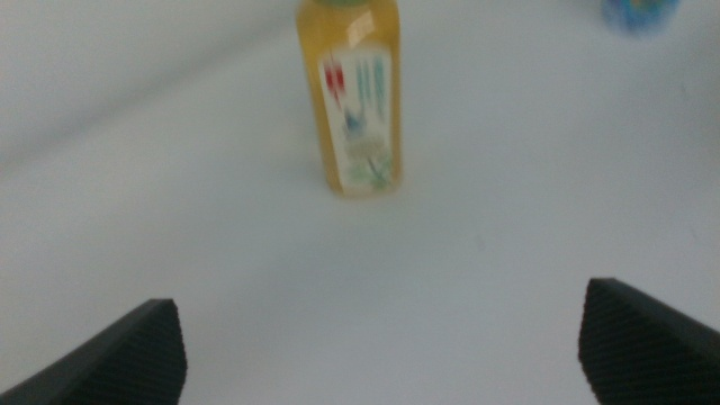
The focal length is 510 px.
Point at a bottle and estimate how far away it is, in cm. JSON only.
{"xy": [349, 28], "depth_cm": 28.7}
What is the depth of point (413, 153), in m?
0.42
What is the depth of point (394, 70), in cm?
31.3
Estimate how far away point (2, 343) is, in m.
0.35
